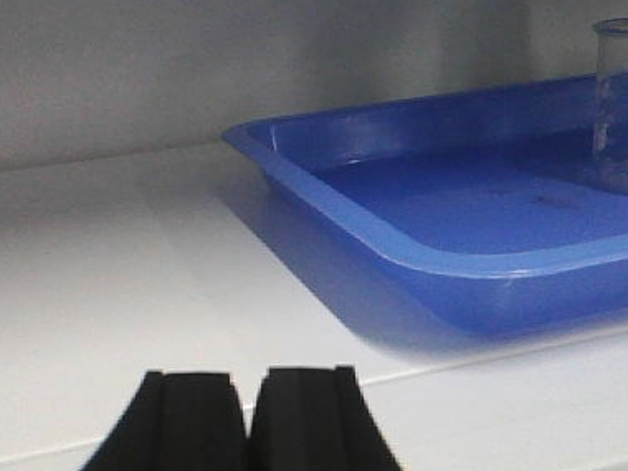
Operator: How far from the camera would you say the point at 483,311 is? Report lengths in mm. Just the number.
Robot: 263
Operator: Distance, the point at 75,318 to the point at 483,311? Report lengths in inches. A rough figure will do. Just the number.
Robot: 6
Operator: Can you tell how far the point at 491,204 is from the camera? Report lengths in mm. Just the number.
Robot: 406
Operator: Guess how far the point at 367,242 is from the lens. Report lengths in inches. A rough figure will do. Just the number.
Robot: 11
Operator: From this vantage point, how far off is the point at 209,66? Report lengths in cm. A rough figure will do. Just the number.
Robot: 55
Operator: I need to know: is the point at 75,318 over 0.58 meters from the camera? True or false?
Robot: False
